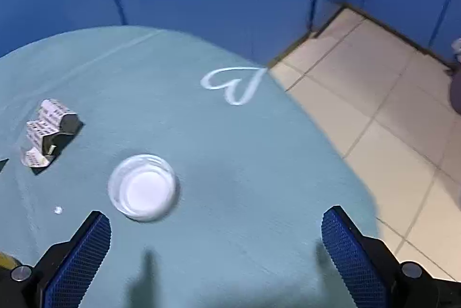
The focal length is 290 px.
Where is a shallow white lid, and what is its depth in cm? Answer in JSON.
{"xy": [143, 187], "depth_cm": 16.9}
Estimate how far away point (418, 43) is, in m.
1.07
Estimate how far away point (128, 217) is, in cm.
16.7
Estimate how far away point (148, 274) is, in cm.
14.7
